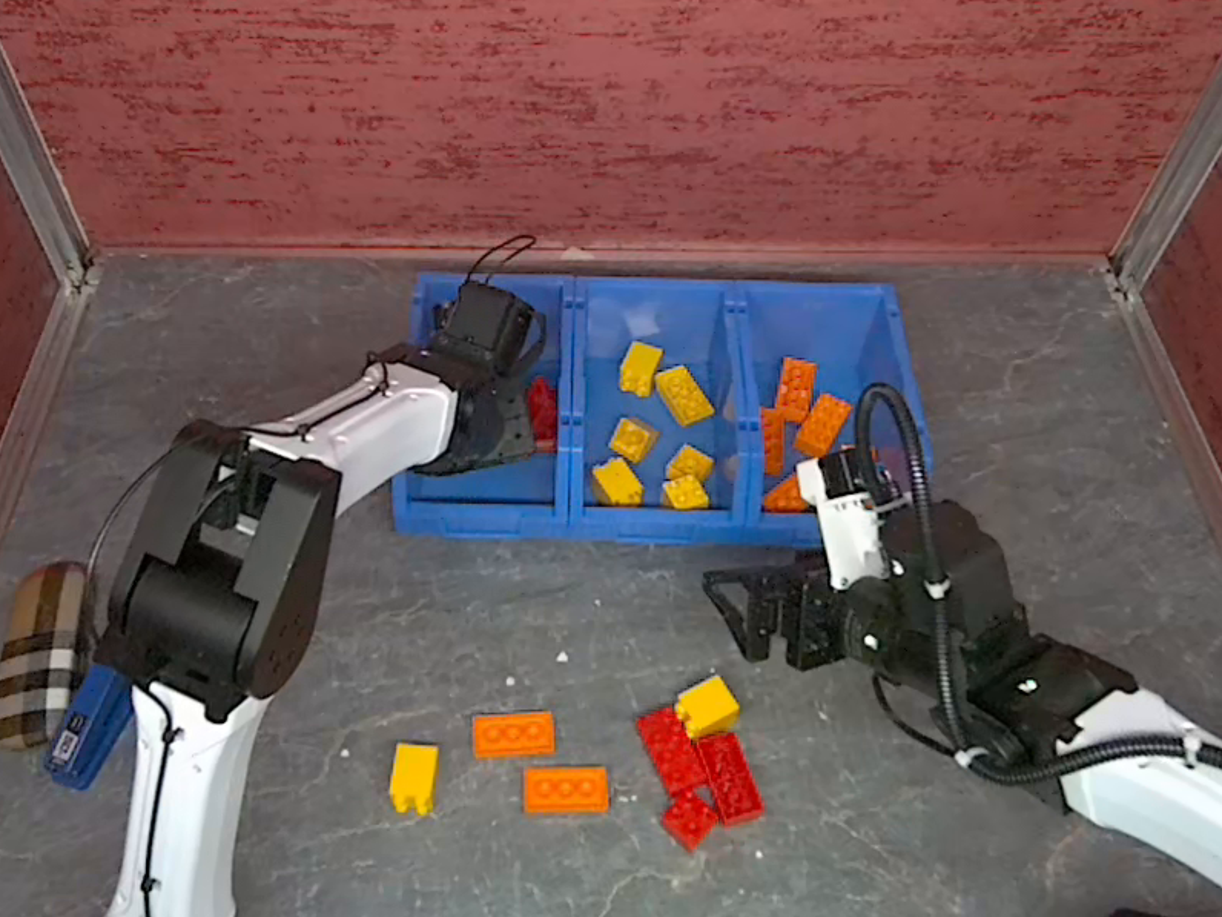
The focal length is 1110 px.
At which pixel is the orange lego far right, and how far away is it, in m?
(799, 375), 1.120 m
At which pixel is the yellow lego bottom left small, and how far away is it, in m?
(415, 771), 0.859 m
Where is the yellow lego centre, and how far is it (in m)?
(708, 707), 0.892 m
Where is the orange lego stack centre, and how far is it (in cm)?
(544, 790), 86.8 cm
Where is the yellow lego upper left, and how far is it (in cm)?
(622, 489), 100.6 cm
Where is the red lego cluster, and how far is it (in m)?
(705, 779), 0.864 m
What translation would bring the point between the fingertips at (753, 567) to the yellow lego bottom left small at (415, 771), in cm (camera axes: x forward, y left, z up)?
0.7, 26.0, -15.9
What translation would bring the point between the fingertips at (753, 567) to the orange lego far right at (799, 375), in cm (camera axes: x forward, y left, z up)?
26.7, -9.4, 14.4
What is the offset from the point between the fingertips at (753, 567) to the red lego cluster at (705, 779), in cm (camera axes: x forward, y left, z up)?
1.2, 3.5, -16.7
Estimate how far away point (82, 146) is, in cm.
117.0
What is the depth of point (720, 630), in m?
0.97
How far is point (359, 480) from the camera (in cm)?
64.5
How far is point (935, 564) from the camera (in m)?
0.63
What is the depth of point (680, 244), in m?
1.27
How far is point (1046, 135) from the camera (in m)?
1.14
